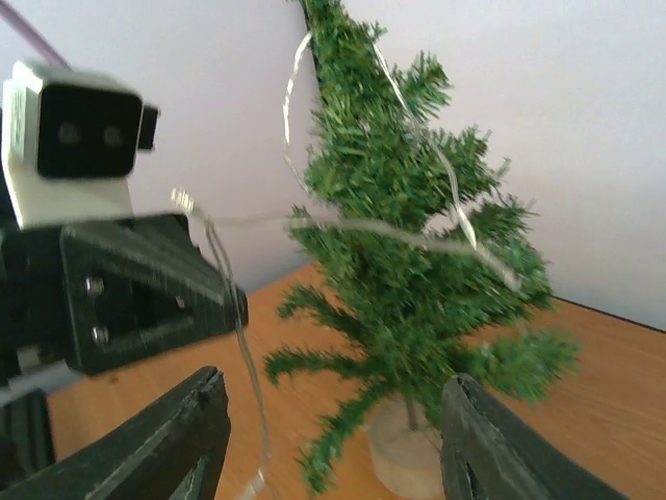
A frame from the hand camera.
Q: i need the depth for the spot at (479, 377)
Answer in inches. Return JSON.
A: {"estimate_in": 10.9}
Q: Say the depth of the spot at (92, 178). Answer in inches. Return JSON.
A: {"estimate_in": 6.9}
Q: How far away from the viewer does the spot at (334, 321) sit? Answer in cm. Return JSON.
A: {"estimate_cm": 38.0}
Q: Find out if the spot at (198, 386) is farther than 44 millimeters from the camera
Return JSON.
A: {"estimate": true}
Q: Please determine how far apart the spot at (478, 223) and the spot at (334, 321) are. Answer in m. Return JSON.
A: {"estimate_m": 0.154}
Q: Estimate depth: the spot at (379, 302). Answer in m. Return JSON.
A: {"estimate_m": 0.325}
